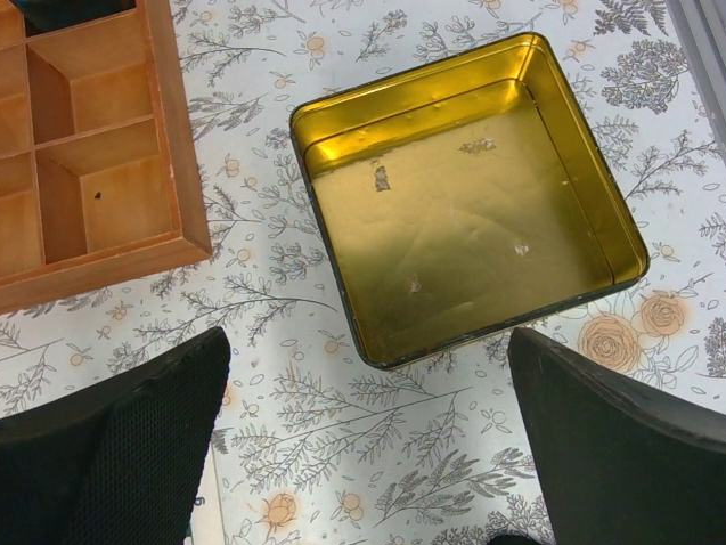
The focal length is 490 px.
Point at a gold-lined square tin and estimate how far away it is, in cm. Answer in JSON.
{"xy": [476, 225], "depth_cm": 33.2}
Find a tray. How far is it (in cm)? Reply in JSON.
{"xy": [50, 185], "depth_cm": 32.5}
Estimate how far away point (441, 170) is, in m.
0.34
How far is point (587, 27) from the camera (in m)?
0.36
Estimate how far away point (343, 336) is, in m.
0.33
